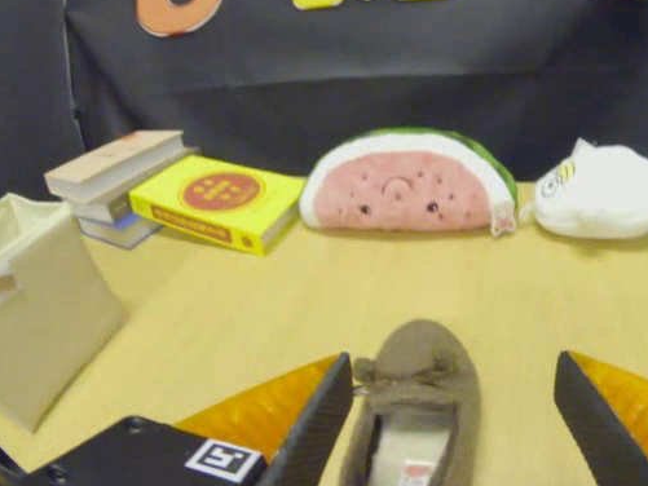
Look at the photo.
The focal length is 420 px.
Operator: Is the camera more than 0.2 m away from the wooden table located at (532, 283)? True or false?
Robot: true
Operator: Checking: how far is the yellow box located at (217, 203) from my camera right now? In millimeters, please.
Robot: ~626 mm
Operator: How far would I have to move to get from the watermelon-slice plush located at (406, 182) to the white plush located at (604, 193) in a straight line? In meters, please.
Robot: ~0.257 m
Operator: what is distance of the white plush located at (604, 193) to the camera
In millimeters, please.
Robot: ~412 mm
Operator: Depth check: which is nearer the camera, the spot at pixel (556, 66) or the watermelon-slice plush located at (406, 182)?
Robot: the watermelon-slice plush located at (406, 182)
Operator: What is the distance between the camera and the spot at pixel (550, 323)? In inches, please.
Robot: ~14.6 in
